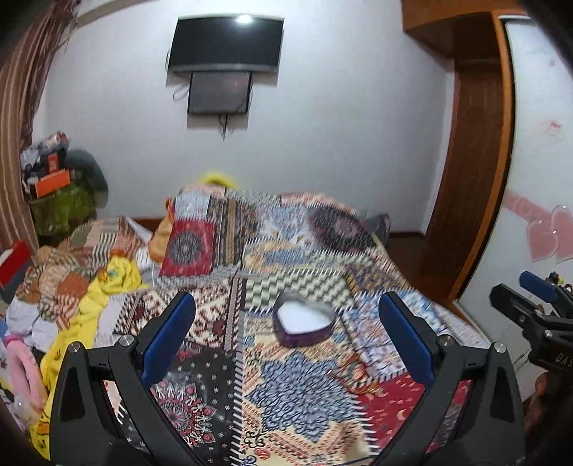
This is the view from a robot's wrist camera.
I need to know which is nearer the camera, the box at (303, 323) or the quilt at (294, 387). quilt
Check if pixel (228, 173) is closer to camera than the jewelry at (355, 373). Yes or no? no
Relative to pixel (131, 342), how far back does pixel (369, 168) sit? (Unit: meters) 1.622
what depth is pixel (152, 277) at
(Unit: meters) 0.554
Measure the jewelry at (355, 373) to the quilt at (294, 387), straight line. (Unit: meters) 0.086
In this picture, how far from the camera is pixel (421, 261)? (Unit: meters) 1.784
Find the distance between pixel (306, 223) and the camera. (Unit: meters) 0.855
